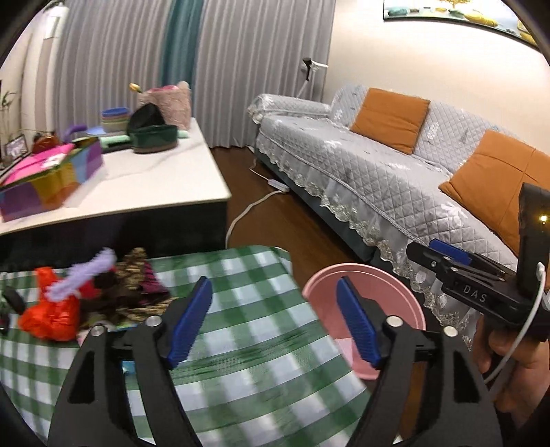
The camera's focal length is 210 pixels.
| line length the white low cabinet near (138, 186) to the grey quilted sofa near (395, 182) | 66.8 cm |
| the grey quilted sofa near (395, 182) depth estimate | 57.1 cm |
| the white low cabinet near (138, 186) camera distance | 30.4 cm |
